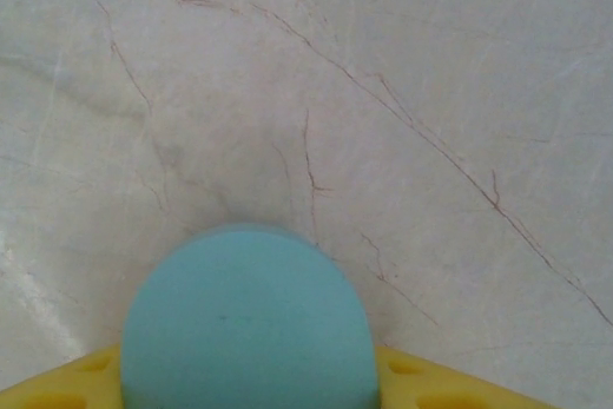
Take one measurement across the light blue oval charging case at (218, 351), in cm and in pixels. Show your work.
Real size ≈ 3.8 cm
Endpoints: (122, 351), (373, 351)
Size in the image = 373 - 122 = 251 px
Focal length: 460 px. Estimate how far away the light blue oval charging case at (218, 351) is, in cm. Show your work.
Depth = focal length · real size / size in the image = 460 · 3.8 / 251 = 7.0 cm
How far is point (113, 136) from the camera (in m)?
0.10
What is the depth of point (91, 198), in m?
0.10
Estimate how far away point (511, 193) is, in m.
0.10
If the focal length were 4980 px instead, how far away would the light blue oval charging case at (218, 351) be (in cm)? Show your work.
Depth = focal length · real size / size in the image = 4980 · 3.8 / 251 = 75.4 cm
